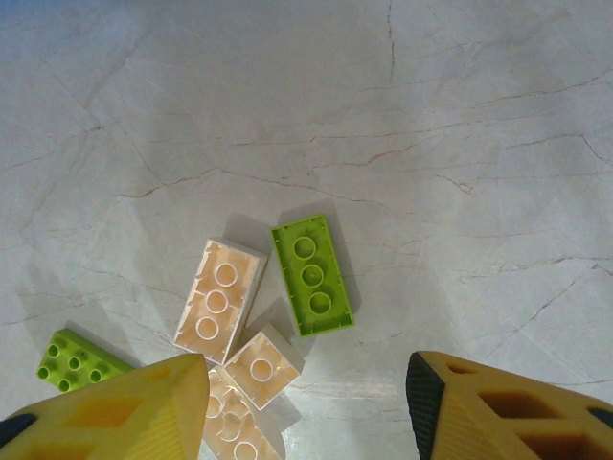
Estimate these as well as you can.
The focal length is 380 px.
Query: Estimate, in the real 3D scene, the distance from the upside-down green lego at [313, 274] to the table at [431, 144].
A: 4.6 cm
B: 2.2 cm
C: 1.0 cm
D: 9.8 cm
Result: D
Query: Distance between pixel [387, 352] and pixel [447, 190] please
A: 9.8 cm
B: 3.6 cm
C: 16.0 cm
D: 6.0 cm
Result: A
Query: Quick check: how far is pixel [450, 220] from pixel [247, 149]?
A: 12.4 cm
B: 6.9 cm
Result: A
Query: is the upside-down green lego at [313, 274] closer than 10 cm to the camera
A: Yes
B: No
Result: B
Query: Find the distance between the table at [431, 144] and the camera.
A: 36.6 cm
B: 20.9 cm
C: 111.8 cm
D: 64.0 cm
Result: B
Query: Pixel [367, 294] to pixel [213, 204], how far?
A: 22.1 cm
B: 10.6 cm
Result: B
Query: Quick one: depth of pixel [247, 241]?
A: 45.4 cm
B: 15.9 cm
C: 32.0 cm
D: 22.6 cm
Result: D
